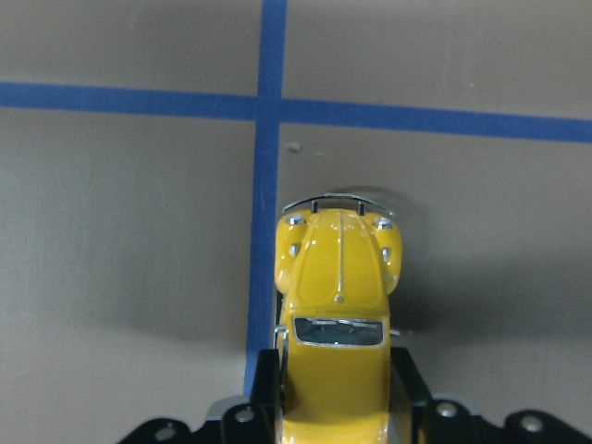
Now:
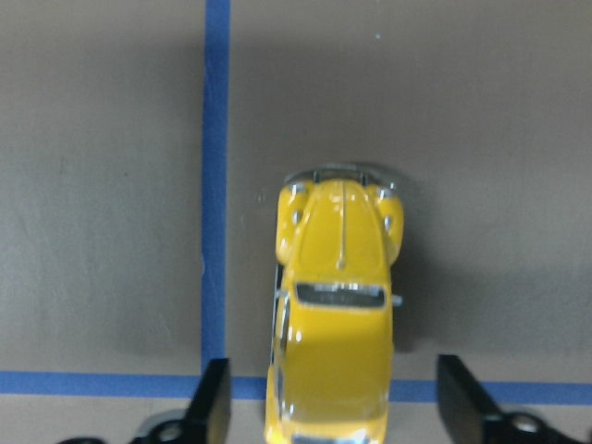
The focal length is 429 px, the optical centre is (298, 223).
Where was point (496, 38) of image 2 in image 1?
[520, 329]
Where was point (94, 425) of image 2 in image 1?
out of view
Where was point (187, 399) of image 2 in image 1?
on the gripper
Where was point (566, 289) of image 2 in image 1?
out of view
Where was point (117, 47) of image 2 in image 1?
[161, 335]
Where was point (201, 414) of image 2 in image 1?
on the gripper
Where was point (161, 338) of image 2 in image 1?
out of view
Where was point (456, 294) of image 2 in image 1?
out of view
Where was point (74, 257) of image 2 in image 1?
out of view
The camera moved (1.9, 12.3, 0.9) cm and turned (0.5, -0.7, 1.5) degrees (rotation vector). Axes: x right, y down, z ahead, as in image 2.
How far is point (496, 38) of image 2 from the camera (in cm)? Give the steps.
Same point in image 1: (520, 329)
Lens distortion: small
Without the rotation = (520, 329) rotated by (-0.5, 0.7, -1.5) degrees = (530, 328)
Parallax in y = 328 − 38 = 290 px
Pixels from centre = 328 − 223 = 105 px
Depth = (focal length × move down − pixels from centre × move ahead) / parallax = (429 × 12.3 − 105 × 0.9) / 290 = (5276.7 − 94.5) / 290 = 5182.2 / 290 = 17.9 cm
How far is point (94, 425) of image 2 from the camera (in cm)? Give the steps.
Same point in image 1: out of view, so can't triangulate
Depth ≈ 18.5 cm
